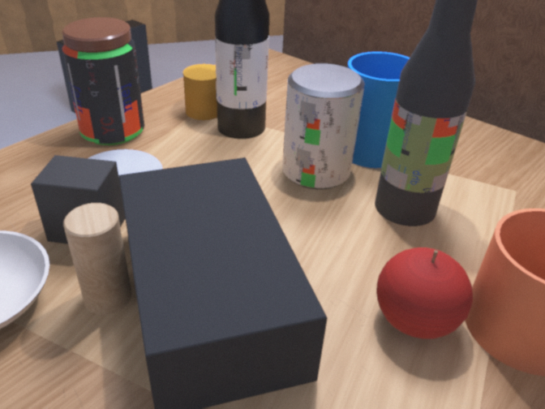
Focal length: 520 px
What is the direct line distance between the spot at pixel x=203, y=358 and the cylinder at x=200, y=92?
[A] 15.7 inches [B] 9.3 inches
A
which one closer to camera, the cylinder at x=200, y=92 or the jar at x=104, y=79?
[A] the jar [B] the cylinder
A
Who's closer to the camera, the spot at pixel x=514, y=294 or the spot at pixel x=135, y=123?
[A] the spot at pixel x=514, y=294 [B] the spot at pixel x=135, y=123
A
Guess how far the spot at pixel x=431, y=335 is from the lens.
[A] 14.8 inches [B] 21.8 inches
A
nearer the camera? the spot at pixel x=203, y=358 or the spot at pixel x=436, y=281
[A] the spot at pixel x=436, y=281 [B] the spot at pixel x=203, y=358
B
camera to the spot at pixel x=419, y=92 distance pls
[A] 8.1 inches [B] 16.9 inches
B
